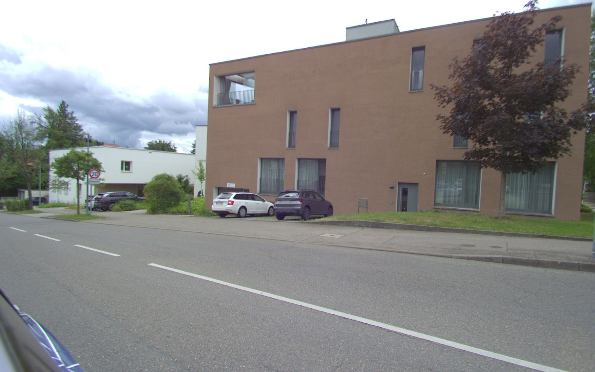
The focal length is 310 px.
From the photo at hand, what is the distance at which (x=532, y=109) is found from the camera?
35.3 ft

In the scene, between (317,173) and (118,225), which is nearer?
(118,225)

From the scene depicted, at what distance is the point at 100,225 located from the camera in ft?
60.5

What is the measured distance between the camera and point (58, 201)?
168 ft

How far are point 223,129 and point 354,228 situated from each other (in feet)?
50.3

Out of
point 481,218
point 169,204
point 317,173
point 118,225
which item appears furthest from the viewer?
point 169,204

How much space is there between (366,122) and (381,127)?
929 millimetres

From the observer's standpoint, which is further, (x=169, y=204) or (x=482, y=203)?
(x=169, y=204)

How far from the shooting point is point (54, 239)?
41.1ft

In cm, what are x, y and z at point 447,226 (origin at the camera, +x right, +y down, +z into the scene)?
(540, 140, 1077)

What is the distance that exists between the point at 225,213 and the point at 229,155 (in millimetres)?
7867

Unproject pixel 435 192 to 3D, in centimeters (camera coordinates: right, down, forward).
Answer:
(799, 38, 1732)

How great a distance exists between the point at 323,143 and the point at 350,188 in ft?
11.0

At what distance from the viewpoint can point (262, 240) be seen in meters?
11.2

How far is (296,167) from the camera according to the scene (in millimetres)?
21287

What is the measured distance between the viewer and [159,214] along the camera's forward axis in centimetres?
2205

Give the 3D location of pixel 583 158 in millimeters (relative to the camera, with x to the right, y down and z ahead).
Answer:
(13554, -1196, 14414)

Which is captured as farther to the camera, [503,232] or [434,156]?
[434,156]

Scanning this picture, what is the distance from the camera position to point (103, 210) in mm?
26618

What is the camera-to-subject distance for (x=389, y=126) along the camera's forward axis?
18412mm

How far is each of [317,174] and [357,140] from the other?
3.56 m

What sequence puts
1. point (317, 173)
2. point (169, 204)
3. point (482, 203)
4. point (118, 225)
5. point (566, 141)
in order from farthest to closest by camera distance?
point (169, 204) > point (317, 173) > point (118, 225) > point (482, 203) > point (566, 141)

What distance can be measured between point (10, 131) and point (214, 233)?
2575 centimetres
